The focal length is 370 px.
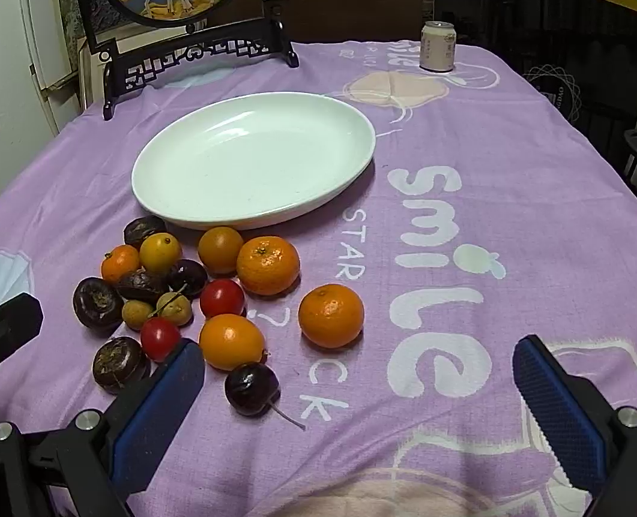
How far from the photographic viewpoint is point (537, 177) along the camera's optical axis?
0.329 metres

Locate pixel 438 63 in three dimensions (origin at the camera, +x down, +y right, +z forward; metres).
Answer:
(-0.348, 0.208, 0.567)

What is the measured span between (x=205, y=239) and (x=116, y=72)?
0.553 meters

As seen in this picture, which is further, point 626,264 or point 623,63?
point 623,63

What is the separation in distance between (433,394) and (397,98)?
1.407ft

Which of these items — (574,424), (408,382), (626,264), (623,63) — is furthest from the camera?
(623,63)

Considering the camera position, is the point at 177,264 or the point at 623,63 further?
the point at 623,63

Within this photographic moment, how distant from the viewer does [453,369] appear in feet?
0.683

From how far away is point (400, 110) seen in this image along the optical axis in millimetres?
455

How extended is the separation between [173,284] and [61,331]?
0.381 ft

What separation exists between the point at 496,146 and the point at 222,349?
0.360 m

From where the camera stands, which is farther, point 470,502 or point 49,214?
point 49,214

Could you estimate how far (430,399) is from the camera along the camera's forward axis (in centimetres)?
19.5

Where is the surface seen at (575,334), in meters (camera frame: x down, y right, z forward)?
(0.056, 0.173, 0.204)

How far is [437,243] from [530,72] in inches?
48.92

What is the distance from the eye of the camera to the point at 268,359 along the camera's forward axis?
228 millimetres

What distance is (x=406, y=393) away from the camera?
20.1 centimetres

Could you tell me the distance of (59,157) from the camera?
18.40 inches

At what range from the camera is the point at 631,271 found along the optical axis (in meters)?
0.227

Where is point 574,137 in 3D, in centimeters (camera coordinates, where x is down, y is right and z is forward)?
(-15.4, 32.9, 37.4)

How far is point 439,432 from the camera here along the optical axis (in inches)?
6.86

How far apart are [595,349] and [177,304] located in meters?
0.288

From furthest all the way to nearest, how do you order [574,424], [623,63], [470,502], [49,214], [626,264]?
[623,63]
[49,214]
[626,264]
[470,502]
[574,424]
